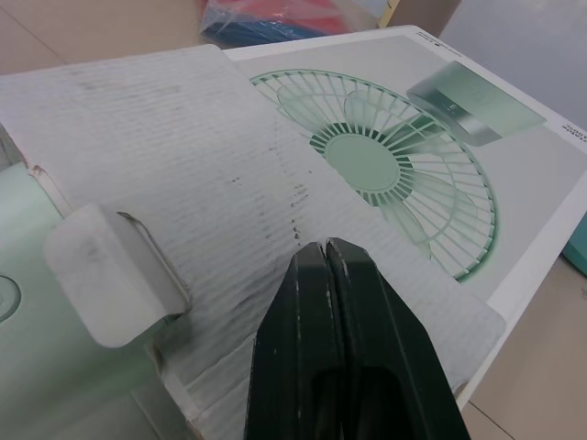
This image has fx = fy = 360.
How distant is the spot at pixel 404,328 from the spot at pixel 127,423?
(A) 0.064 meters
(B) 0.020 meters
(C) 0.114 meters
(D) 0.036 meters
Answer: C
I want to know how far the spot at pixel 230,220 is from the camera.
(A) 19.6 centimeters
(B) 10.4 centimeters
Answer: B
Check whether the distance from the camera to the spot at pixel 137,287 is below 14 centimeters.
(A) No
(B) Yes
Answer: B
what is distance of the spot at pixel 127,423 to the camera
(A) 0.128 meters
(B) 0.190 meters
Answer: A
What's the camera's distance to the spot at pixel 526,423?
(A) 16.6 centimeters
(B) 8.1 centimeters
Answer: A
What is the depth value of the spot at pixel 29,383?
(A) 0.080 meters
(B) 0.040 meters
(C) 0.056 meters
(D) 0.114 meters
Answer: A
